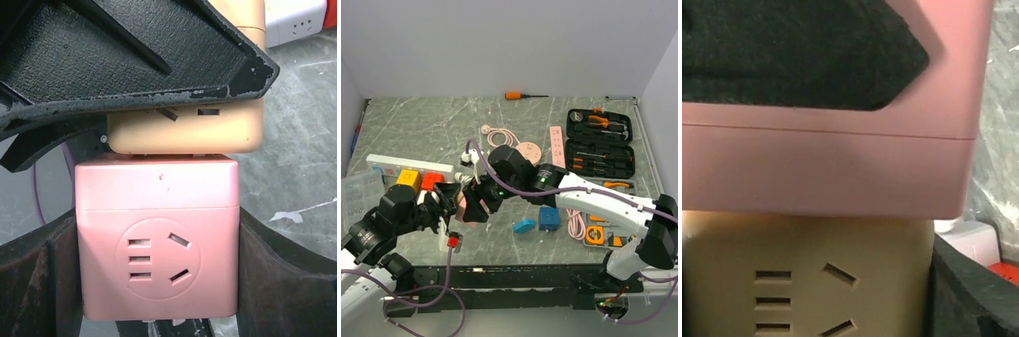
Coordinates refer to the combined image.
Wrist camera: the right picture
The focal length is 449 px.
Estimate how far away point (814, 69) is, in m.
0.07
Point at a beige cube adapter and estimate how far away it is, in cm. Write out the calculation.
Position in the image: (805, 330)
Edge pixels: (688, 314), (921, 314)
Apparent size = 921 - 688 = 233 px
Physical size ≈ 5.1 cm
Depth = focal length × physical size / apparent size = 449 × 5.1 / 233 = 9.8 cm
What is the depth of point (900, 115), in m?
0.08
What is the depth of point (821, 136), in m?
0.08
